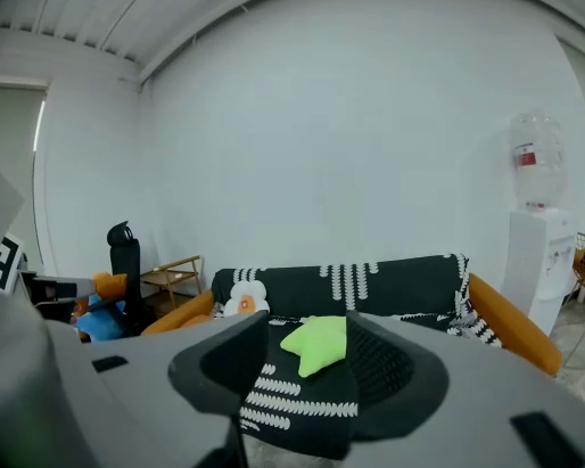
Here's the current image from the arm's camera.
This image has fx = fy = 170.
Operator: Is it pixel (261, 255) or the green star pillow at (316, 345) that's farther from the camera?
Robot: pixel (261, 255)
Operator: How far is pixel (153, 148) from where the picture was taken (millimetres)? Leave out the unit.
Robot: 1323
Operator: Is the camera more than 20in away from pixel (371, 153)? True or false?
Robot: true
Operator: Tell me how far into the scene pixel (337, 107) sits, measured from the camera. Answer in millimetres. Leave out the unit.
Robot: 752
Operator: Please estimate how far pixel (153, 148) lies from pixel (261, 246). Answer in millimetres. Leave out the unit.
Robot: 1473
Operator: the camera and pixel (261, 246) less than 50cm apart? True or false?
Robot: false
